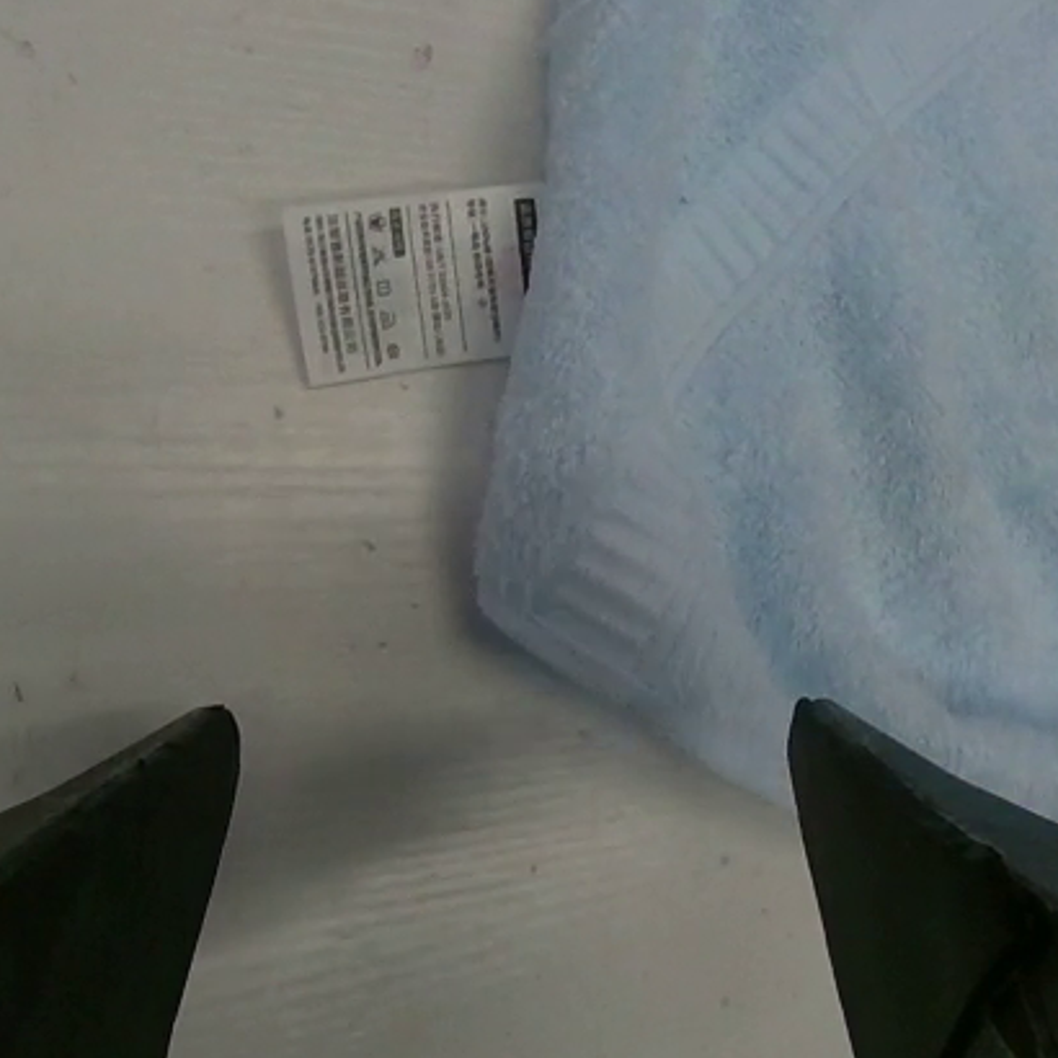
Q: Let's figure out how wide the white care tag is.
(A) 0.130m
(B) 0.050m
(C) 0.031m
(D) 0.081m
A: (C)
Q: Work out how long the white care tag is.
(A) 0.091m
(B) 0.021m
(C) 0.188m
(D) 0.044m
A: (D)
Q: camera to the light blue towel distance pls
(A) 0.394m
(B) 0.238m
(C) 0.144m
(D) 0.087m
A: (B)
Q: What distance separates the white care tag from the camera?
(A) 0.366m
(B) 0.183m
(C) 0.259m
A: (B)
